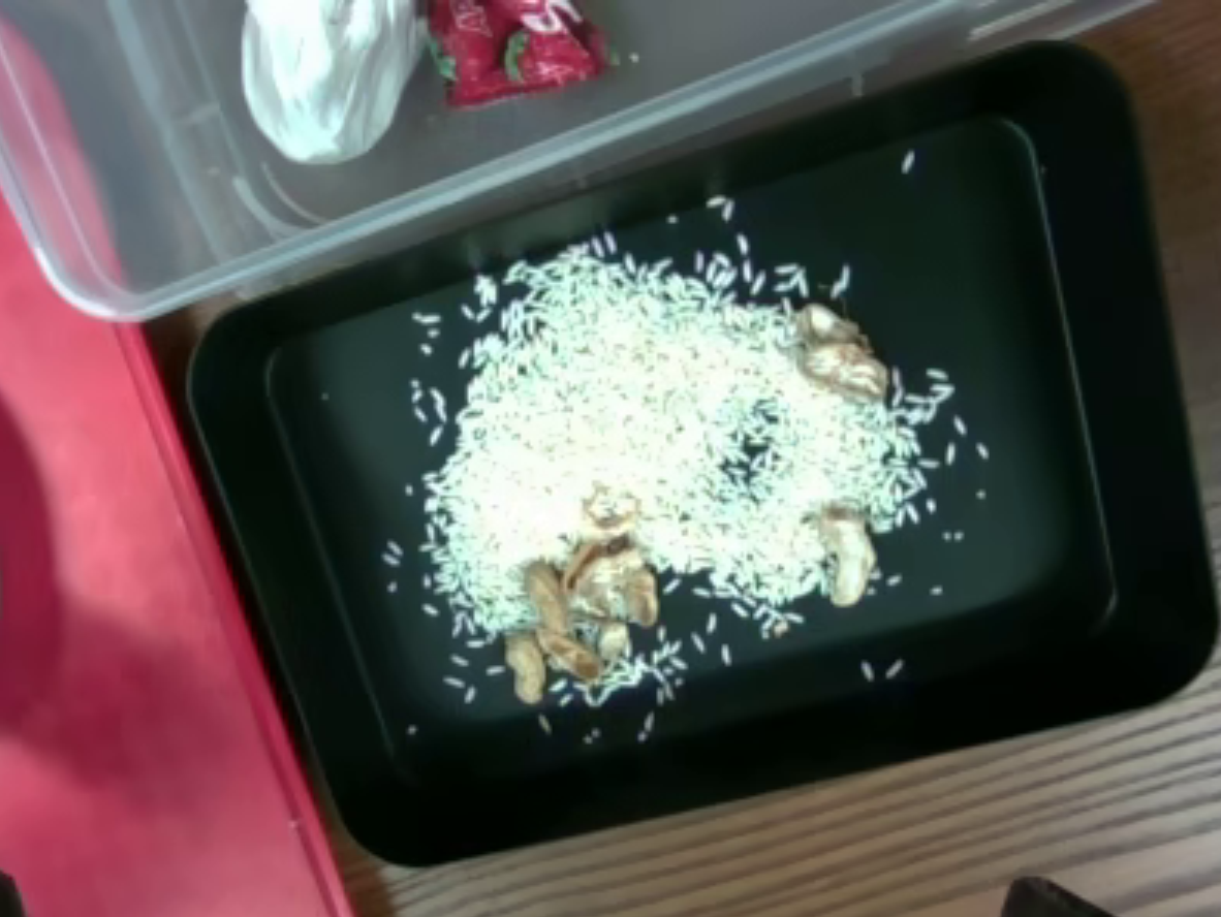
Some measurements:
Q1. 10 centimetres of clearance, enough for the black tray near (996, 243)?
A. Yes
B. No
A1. B. No

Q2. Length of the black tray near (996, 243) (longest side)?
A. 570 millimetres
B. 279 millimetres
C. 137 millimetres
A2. B. 279 millimetres

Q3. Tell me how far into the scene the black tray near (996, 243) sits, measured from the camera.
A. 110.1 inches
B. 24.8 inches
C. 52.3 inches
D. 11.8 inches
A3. D. 11.8 inches

